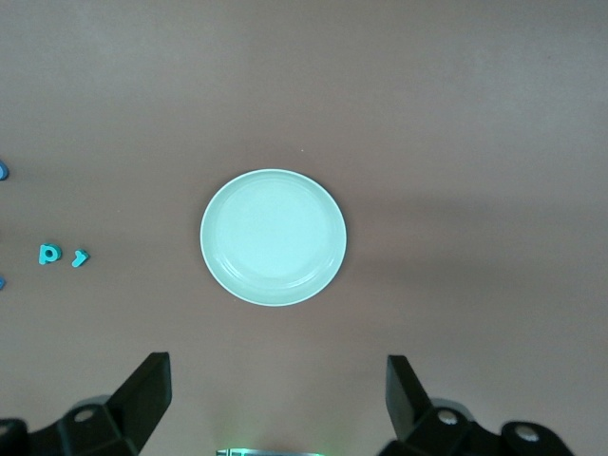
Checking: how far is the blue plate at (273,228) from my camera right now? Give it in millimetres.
522 mm
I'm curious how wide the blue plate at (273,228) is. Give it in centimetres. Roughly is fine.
20 cm
